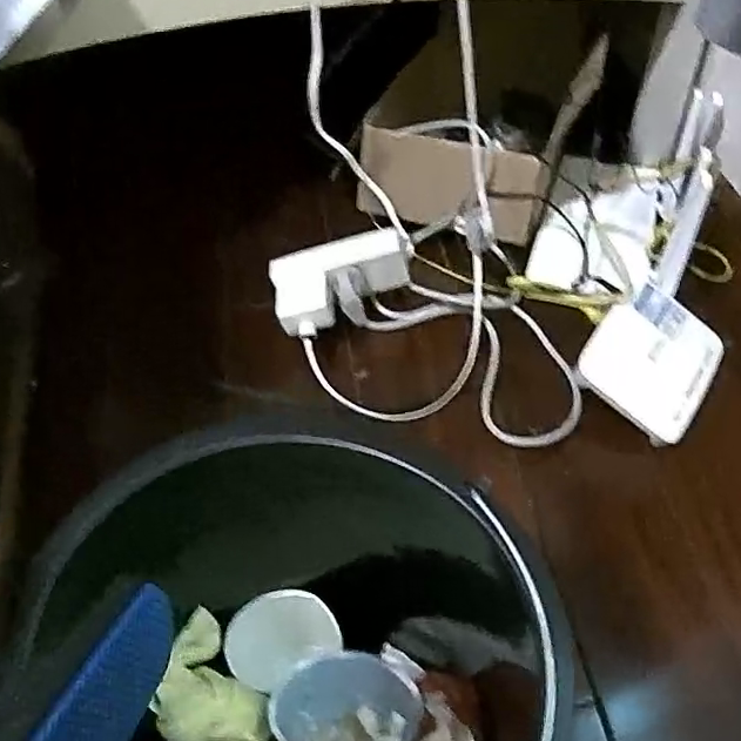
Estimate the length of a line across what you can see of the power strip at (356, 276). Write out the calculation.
True size ≈ 13.4 cm
Opposite edges: (275, 303), (408, 259)
Size in the image = √((408 - 275)² + (303 - 259)²) = 140 px
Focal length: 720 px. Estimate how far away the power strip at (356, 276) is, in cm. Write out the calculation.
Depth = focal length × true size / size in the image = 720 × 13.4 / 140 = 68.9 cm
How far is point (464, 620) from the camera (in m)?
0.385
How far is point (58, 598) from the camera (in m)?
0.277
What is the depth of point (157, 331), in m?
0.675
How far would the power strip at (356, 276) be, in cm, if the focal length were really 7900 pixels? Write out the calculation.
Depth = focal length × true size / size in the image = 7900 × 13.4 / 140 = 756.1 cm
